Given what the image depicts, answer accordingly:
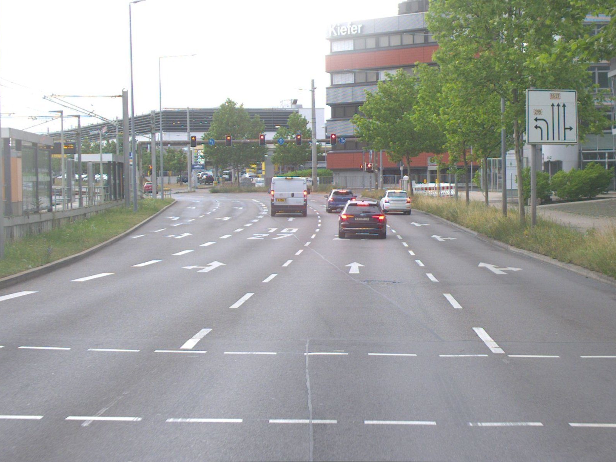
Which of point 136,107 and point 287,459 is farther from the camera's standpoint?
point 136,107

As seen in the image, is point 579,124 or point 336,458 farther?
point 579,124

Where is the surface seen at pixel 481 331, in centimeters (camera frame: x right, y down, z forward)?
(209, 121, 1592)

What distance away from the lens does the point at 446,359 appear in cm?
1352

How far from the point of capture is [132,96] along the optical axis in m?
77.8

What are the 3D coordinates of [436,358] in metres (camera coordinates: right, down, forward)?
(1.28, 1.27, 13.21)

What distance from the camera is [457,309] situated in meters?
19.0

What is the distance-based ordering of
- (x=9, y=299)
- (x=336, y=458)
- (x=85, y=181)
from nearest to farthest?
1. (x=336, y=458)
2. (x=9, y=299)
3. (x=85, y=181)

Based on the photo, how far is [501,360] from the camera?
13220 mm

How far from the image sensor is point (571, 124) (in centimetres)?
4240

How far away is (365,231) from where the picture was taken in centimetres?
4853

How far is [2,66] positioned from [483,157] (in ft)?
163

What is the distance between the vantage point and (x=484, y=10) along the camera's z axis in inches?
1771

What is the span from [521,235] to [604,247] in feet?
45.8

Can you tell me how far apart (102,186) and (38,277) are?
133ft

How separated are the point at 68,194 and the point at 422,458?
44102 millimetres

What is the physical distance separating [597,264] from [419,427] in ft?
63.2

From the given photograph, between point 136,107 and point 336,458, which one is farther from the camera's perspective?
point 136,107

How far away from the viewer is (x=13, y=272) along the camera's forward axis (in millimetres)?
24091

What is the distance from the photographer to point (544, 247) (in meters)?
36.0

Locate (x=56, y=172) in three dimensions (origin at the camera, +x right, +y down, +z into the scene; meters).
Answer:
(-9.04, -2.10, 47.55)

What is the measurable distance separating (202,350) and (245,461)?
5.69 meters

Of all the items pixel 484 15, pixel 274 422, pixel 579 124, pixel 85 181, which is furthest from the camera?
pixel 85 181
